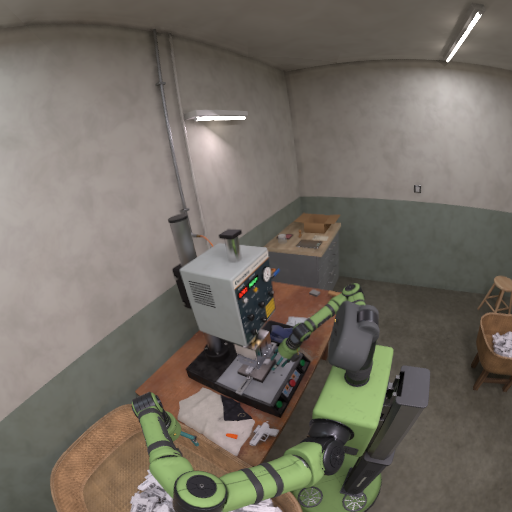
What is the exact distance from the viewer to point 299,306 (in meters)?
1.762

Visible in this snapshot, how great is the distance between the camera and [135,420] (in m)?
1.106

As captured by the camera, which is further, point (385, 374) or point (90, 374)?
point (90, 374)

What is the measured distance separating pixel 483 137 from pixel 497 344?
2032 mm

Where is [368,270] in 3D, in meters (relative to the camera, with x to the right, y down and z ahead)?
(1.470, 0.189, 3.095)

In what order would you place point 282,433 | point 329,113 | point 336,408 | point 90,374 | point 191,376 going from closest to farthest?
point 336,408 < point 90,374 < point 191,376 < point 282,433 < point 329,113

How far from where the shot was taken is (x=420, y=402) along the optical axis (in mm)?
443

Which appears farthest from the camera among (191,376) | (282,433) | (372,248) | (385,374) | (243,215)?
(372,248)

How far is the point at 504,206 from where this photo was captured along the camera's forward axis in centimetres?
181.9

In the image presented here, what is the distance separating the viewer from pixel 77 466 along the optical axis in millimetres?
769

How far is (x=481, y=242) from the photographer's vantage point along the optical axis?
2.134 metres

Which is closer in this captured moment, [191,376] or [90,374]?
[90,374]

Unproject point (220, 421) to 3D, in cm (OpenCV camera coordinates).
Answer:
(-16.8, 78.2, 101.7)

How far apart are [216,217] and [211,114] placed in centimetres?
72.8

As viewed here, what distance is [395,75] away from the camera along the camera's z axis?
6.242 ft

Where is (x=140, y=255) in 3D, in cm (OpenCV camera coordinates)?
(-62.6, -0.3, 128.0)

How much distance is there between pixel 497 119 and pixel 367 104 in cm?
150.6

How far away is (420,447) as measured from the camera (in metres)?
1.138

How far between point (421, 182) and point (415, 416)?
8.591 feet

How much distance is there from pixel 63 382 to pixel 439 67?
3.866m

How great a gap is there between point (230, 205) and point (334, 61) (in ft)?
6.554

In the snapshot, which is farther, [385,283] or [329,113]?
[385,283]

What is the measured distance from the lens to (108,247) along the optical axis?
1.104 metres
